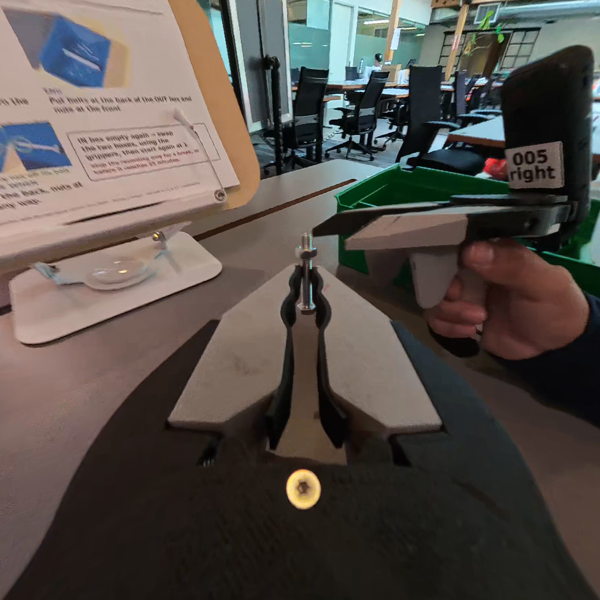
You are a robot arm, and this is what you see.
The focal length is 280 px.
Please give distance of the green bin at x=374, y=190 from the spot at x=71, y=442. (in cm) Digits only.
46.2
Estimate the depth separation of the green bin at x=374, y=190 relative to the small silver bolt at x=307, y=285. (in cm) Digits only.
30.5
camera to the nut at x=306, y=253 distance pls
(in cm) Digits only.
14.0
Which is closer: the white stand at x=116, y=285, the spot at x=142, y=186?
spot at x=142, y=186
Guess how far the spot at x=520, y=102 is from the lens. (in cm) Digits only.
17.6
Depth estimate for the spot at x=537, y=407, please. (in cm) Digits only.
23.9
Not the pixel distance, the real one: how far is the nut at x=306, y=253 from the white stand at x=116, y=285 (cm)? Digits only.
31.3
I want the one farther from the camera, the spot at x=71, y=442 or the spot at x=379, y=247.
spot at x=71, y=442
